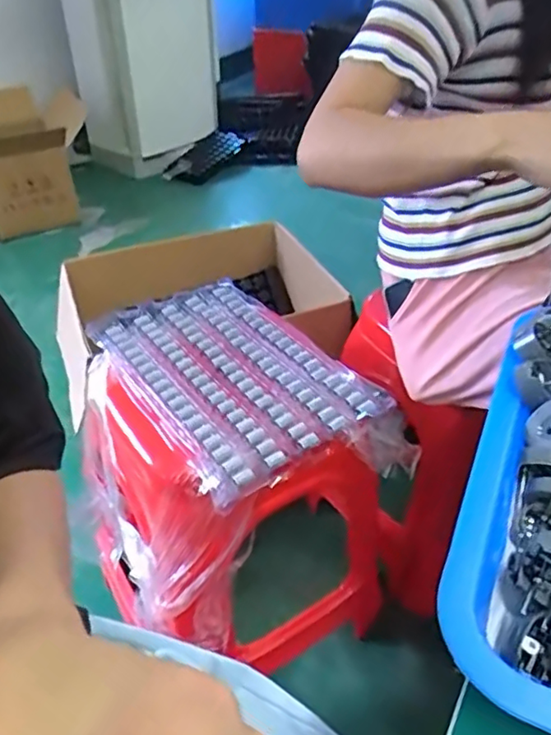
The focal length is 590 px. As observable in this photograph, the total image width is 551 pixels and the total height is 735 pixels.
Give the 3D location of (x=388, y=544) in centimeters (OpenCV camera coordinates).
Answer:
(18.5, 28.9, 96.1)

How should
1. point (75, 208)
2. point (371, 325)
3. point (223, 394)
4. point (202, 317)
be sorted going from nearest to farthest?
point (223, 394), point (202, 317), point (371, 325), point (75, 208)

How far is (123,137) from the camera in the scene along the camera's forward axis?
2710 mm

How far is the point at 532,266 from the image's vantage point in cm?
76.2

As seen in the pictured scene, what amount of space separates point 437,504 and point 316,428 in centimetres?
30.8

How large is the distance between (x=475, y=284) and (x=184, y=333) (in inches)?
15.28

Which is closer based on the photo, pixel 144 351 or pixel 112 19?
pixel 144 351

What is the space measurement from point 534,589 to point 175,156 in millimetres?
2811

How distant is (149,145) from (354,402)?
2.370 metres

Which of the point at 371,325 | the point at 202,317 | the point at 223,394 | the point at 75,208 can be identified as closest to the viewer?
the point at 223,394

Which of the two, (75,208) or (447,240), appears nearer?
(447,240)

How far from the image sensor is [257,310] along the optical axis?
34.06 inches

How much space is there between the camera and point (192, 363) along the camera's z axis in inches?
30.24

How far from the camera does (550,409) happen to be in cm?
29.0

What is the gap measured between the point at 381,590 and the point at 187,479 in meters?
0.574

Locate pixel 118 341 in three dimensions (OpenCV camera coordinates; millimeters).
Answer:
(-215, -35, 803)

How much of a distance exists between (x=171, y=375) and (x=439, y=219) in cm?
40.5

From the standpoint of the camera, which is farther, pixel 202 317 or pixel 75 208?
pixel 75 208

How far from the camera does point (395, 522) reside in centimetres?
102.1

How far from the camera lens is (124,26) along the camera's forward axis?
2.522 meters

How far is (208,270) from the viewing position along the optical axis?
5.410ft

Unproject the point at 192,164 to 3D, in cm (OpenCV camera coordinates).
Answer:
(-39.7, -96.4, 280.1)

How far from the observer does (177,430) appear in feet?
2.222
